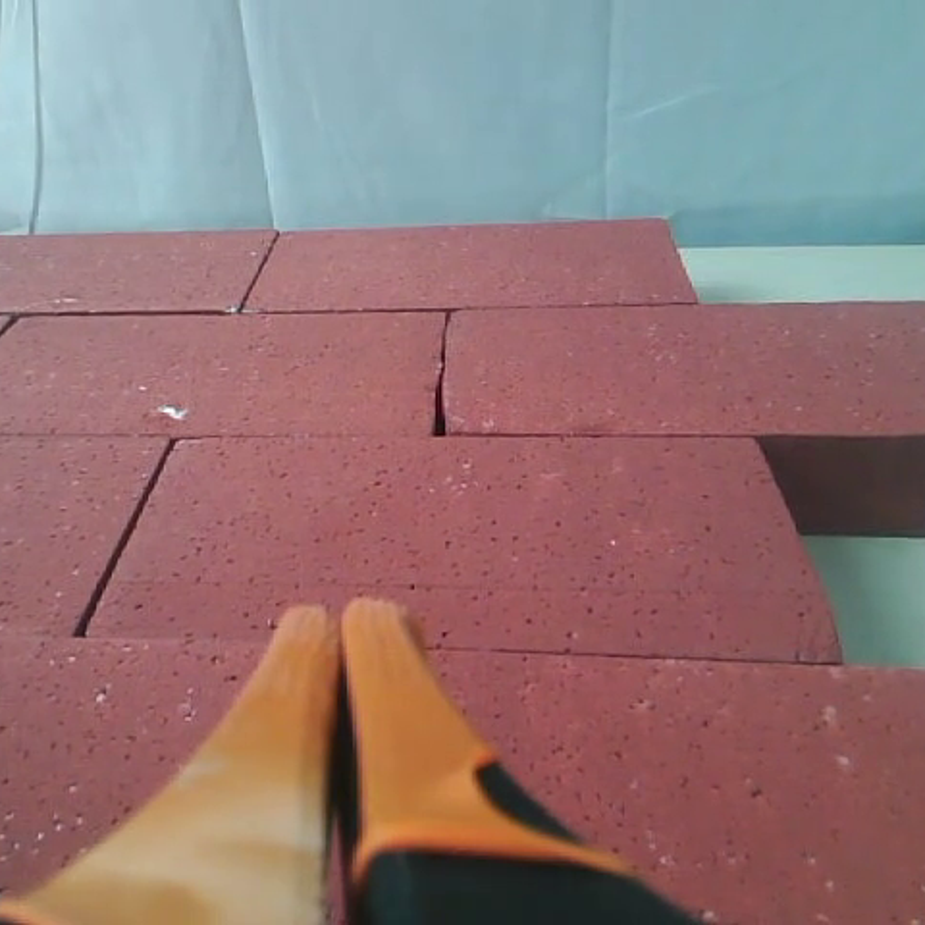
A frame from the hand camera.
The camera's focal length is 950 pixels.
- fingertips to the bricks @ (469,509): 23 cm
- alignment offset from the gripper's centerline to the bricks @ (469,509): right: 5 cm, then down: 8 cm
